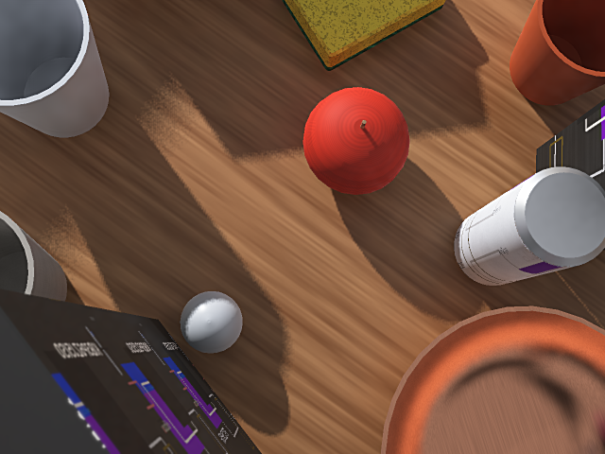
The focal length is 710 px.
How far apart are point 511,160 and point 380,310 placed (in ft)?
0.476

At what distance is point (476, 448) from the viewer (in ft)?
1.533

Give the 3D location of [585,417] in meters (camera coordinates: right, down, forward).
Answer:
(0.190, 0.128, 0.470)

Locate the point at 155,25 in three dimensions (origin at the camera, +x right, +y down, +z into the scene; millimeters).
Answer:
(-106, -145, 510)

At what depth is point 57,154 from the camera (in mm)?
492

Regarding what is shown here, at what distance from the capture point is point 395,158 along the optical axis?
1.463 ft

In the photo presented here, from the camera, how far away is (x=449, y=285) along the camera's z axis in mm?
488

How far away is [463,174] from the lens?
0.502 metres

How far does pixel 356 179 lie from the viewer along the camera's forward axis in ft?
1.462

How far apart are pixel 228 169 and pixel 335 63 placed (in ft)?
0.349

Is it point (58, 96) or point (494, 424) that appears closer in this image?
point (58, 96)

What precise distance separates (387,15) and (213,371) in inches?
10.65

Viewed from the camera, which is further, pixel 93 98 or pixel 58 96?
pixel 93 98

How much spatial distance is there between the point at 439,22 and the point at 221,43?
16.1cm

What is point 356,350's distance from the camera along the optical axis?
1.571ft

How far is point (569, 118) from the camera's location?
51.2 cm

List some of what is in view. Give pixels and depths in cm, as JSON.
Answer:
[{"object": "cup", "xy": [24, 61], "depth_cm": 48.2}, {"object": "can", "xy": [536, 228], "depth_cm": 36.0}]

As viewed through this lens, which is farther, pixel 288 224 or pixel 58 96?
pixel 288 224
